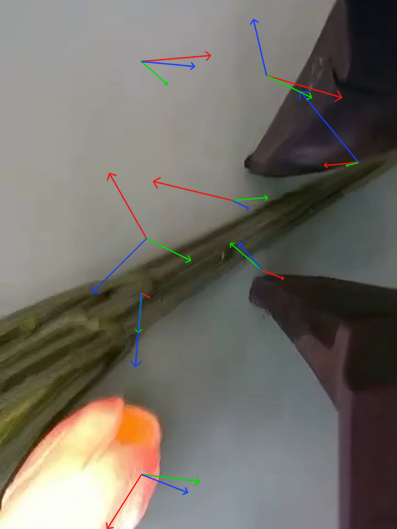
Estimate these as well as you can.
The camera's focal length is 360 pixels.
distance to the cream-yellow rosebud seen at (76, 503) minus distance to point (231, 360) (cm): -3.1
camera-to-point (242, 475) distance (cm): 10.7
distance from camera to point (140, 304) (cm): 10.4
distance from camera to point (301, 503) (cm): 10.6
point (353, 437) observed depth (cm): 3.5
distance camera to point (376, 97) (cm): 6.1
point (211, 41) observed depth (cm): 11.4
